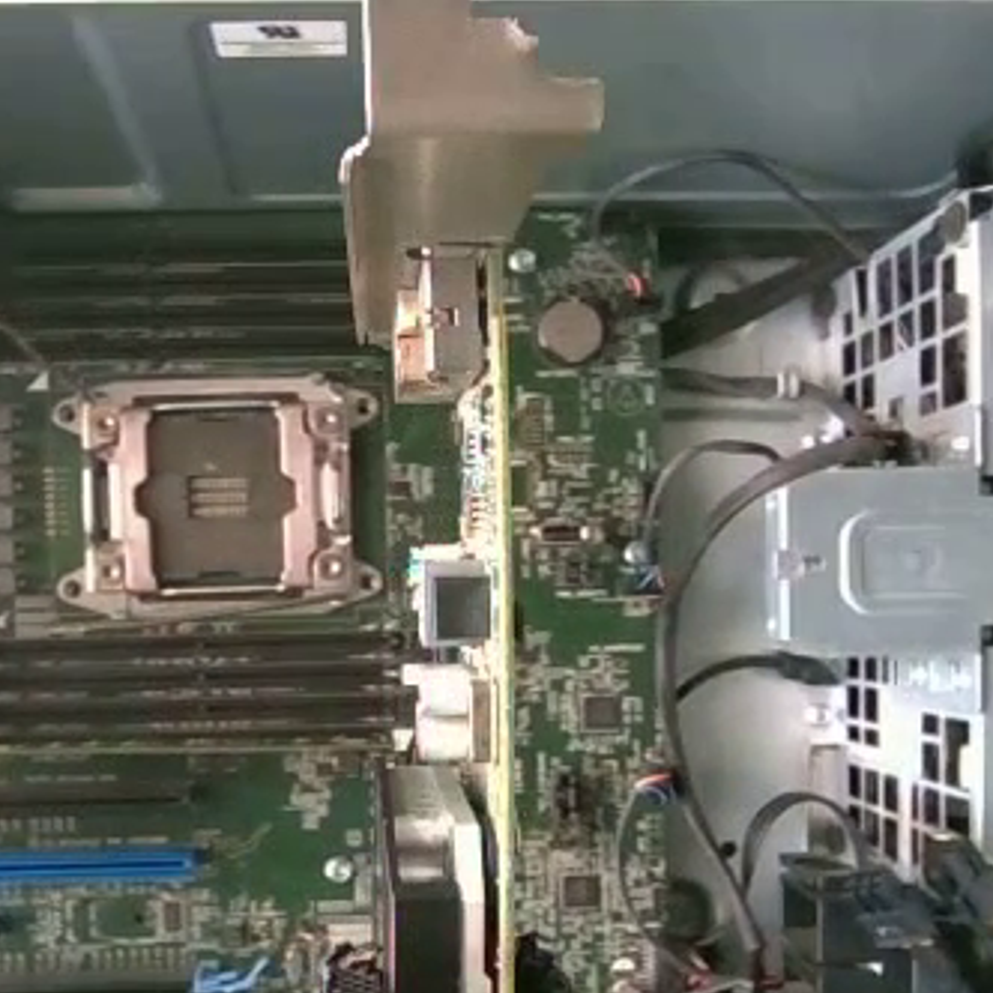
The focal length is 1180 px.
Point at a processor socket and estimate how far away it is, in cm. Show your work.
Location: (219, 474)
Edges: (89, 498), (349, 493)
Size in pixels = √((349 − 89)² + (498 − 493)²) = 260 px
Real size ≈ 8.2 cm
Depth = focal length × real size ÷ size in pixels = 1180 × 8.2 ÷ 260 = 37.2 cm
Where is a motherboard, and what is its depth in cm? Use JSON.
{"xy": [127, 575], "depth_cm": 37.1}
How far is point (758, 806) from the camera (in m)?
0.40
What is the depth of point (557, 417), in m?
0.38
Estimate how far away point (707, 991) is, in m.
0.37
